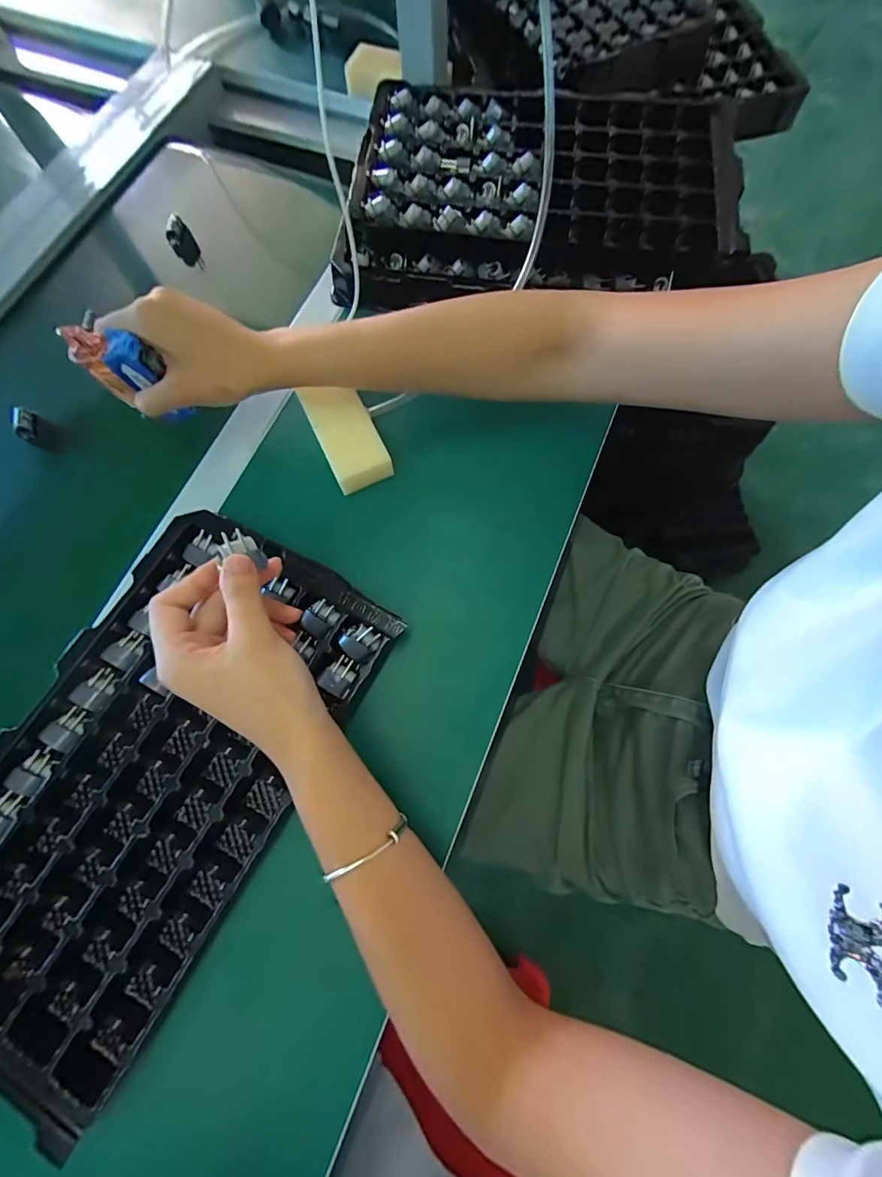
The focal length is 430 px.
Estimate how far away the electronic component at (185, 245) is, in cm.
48.8
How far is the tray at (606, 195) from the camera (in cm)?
43.1
